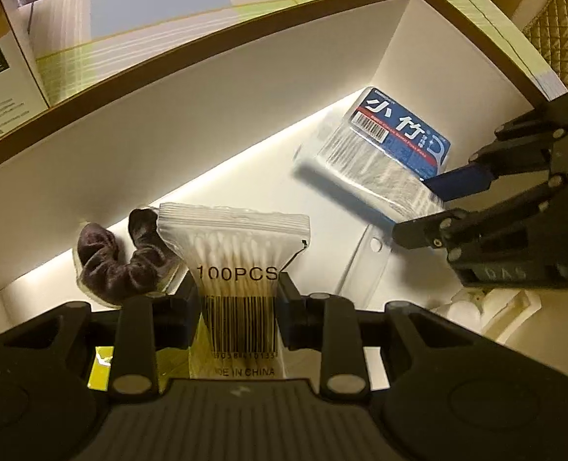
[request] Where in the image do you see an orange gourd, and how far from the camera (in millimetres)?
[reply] I can't answer that: there isn't an orange gourd in the photo.
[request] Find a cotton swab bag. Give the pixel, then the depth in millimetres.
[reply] (235, 271), 147 mm
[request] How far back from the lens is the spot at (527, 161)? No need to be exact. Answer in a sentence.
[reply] The camera is separated from the spot at (527, 161) by 180 mm.
